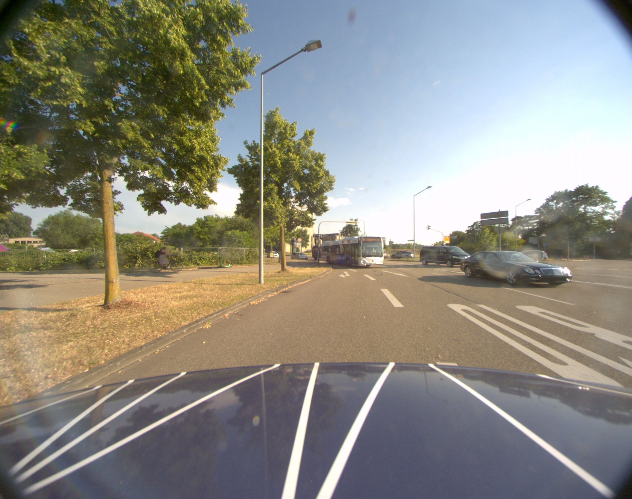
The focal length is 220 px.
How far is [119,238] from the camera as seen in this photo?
69392 mm

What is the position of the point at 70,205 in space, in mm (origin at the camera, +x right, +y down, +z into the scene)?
(-6457, -1207, 5804)

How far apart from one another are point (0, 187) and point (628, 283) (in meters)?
20.0

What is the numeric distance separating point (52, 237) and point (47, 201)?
86.3m

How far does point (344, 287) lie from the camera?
10.2 metres

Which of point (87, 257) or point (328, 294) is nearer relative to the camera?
point (328, 294)

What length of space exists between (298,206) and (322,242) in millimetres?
14303

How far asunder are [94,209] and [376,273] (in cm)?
1513

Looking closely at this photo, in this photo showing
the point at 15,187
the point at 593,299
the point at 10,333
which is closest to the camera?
the point at 15,187

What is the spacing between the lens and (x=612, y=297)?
7288 mm

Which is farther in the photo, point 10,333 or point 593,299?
point 593,299

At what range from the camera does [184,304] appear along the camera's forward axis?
263 inches

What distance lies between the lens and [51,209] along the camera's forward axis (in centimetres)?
557

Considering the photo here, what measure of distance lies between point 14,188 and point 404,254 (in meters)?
40.5

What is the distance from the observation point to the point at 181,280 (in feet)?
38.4

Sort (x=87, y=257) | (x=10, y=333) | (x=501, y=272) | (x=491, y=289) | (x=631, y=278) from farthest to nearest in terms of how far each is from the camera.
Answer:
(x=87, y=257) > (x=631, y=278) > (x=501, y=272) > (x=491, y=289) > (x=10, y=333)

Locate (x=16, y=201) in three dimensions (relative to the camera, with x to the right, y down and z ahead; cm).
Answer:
(-676, -114, 498)

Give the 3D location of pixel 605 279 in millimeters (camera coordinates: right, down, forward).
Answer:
(14638, 1397, 11265)

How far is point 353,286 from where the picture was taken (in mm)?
10360

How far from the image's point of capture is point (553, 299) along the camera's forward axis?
23.4ft

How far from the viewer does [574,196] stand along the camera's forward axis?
60.6 metres

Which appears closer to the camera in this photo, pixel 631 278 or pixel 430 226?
pixel 631 278

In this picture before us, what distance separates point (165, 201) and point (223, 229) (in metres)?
32.3
